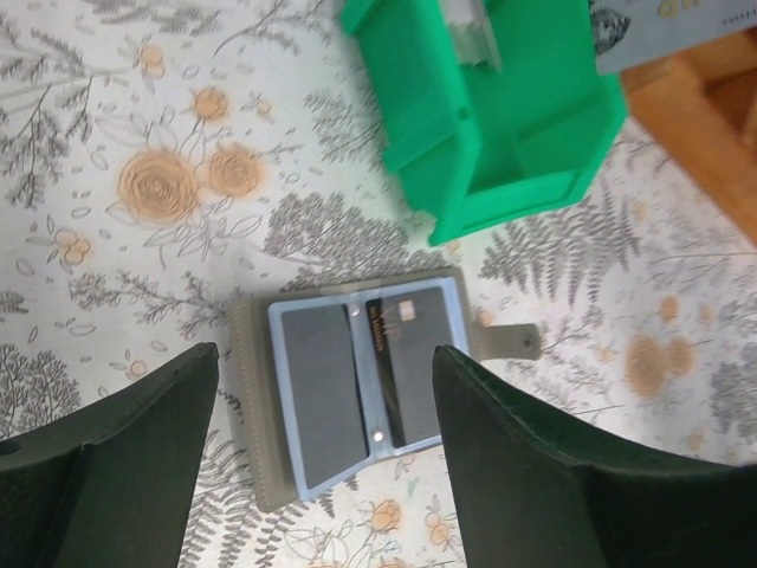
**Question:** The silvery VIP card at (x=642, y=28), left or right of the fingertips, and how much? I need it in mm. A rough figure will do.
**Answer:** right by 155 millimetres

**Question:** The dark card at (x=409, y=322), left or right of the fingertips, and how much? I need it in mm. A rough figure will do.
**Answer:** right by 47 millimetres

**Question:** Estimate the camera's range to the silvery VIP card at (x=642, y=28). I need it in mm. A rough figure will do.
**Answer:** roughly 250 millimetres

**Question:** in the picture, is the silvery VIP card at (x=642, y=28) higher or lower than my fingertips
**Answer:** higher

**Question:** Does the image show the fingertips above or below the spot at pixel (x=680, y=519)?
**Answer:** above

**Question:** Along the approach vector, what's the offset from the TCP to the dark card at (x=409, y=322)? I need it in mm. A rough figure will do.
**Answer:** roughly 96 millimetres

